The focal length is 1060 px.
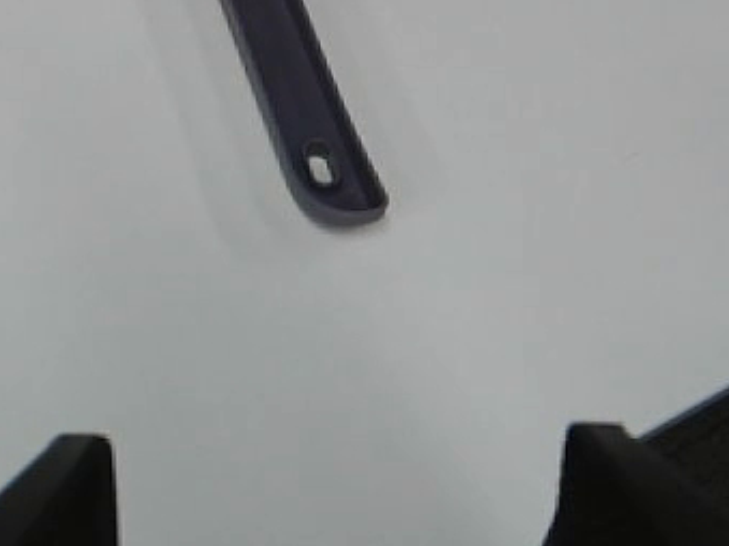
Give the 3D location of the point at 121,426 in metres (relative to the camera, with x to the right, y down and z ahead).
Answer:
(-0.078, 0.049, 0.342)

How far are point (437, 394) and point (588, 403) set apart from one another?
0.05 meters

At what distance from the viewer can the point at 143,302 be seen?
1.182 ft

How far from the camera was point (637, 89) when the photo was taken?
0.40 meters

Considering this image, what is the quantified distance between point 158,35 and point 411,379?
168 millimetres

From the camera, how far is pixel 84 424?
34.2 centimetres

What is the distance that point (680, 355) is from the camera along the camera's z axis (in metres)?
0.36

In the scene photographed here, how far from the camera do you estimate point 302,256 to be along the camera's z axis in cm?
36.9

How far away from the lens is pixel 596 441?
11.2 cm

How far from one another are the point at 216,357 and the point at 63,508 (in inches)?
10.07

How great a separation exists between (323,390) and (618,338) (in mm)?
101

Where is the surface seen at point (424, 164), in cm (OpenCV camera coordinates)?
(2.2, -4.0, 38.6)

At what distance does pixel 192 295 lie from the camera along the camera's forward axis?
0.36 meters

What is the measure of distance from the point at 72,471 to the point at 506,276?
27.8 cm

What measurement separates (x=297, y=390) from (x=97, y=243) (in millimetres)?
88

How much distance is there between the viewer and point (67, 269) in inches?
14.35

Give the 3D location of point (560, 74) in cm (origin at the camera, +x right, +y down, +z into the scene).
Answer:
(7.5, -7.6, 40.5)

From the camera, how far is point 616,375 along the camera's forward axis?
1.171ft
